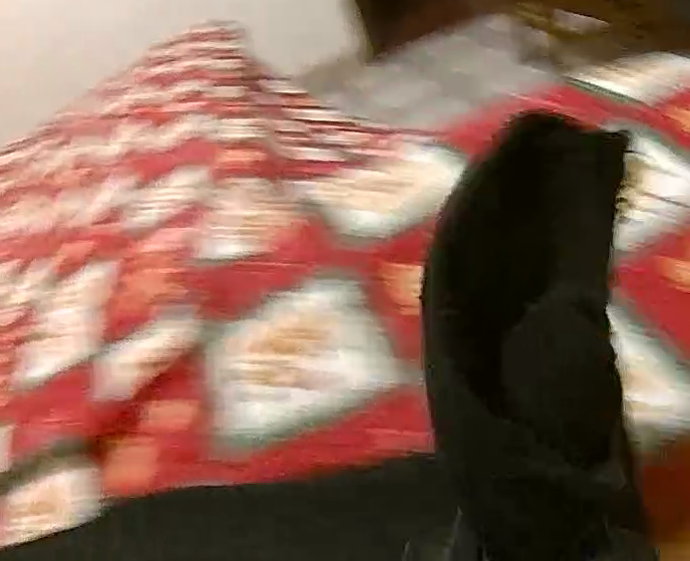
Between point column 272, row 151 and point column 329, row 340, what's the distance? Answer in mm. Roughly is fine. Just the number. 350
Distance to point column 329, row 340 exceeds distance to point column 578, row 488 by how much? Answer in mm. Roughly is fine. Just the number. 214
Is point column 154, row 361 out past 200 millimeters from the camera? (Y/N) Y
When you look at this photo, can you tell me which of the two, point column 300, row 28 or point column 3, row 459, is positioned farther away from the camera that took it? point column 300, row 28
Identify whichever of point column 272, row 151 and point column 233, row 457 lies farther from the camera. point column 272, row 151
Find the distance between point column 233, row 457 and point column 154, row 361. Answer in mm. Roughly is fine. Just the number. 136
